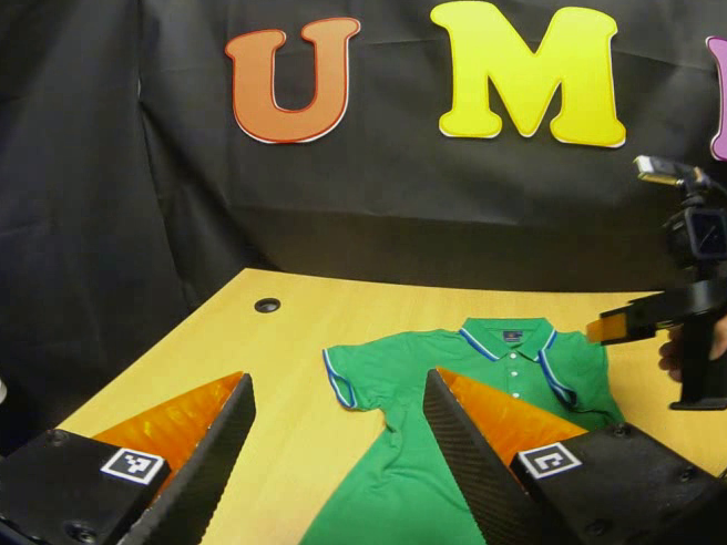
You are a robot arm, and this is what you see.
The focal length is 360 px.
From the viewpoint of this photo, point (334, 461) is 14 in away.
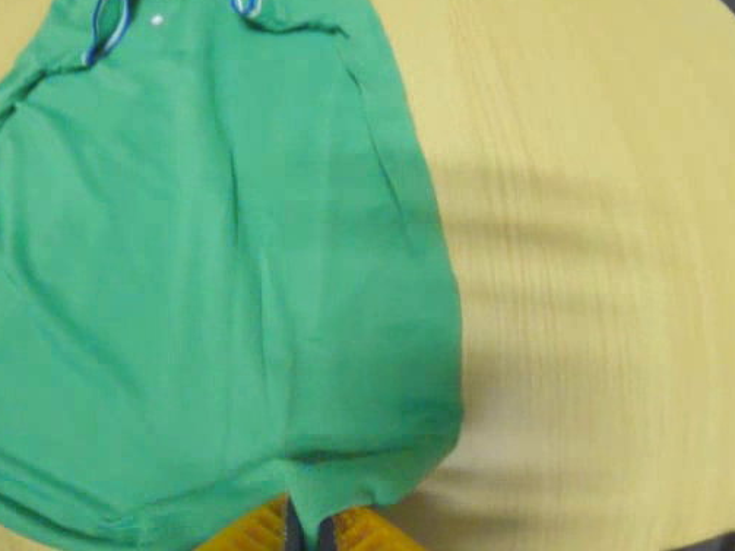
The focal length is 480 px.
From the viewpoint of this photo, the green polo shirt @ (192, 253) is 8 in away.
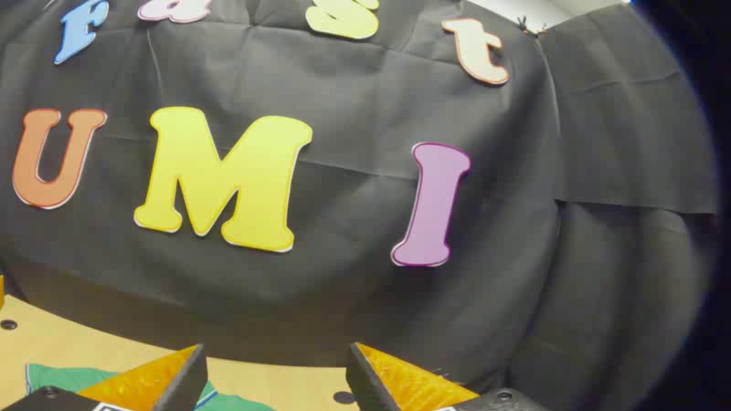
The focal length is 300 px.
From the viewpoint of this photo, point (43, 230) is 14 in away.
